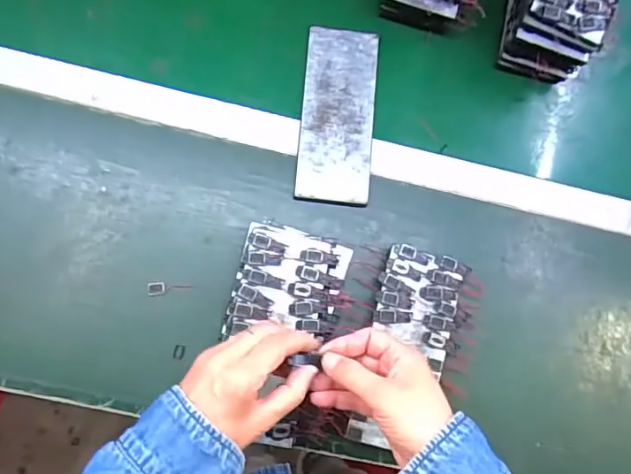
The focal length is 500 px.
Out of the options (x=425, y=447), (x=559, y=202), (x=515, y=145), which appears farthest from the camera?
(x=515, y=145)

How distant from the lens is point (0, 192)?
51.5 cm

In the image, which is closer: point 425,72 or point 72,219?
point 72,219

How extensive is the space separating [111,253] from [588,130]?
61.6 centimetres

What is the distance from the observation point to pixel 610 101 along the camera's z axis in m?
0.654

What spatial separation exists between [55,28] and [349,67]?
32.0 centimetres

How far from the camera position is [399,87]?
2.017 feet

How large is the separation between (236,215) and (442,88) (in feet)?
0.976

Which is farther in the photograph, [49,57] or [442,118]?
[442,118]

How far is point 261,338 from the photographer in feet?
1.231

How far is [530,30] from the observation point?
51.7 centimetres

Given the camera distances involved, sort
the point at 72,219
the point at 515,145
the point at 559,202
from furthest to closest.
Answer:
the point at 515,145 > the point at 559,202 > the point at 72,219

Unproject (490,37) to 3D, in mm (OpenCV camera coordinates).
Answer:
(204, -233, 585)

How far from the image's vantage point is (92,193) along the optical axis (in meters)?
0.525

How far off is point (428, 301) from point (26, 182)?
43.4cm

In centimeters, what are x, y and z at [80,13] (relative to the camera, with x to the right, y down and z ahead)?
(-25.4, -24.1, 54.2)

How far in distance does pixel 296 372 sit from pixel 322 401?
0.036 metres

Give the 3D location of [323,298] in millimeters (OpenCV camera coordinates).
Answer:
(8, 61, 499)

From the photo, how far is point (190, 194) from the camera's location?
0.536 meters

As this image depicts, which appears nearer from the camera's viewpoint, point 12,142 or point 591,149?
point 12,142

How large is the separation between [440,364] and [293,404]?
7.75 inches

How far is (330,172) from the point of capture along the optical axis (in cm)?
54.7

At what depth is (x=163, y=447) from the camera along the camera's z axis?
339 millimetres
